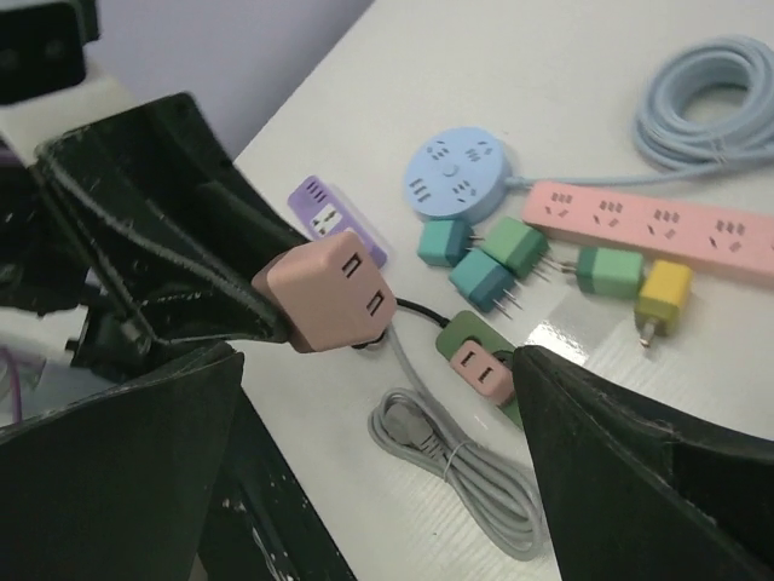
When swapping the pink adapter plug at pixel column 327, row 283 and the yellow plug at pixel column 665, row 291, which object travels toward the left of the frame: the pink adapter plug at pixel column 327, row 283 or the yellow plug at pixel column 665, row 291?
the yellow plug
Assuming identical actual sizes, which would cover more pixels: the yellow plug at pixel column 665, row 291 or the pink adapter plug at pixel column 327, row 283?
the pink adapter plug
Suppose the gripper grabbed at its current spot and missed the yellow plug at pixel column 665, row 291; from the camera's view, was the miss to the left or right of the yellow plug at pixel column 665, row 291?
left
